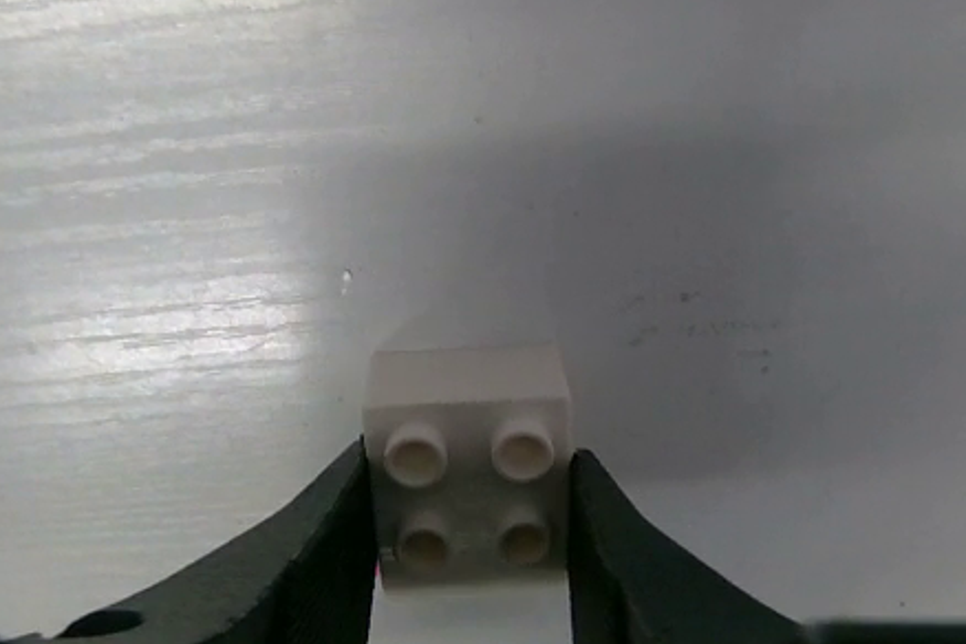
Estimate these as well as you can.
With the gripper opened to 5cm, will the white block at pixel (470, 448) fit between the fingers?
yes

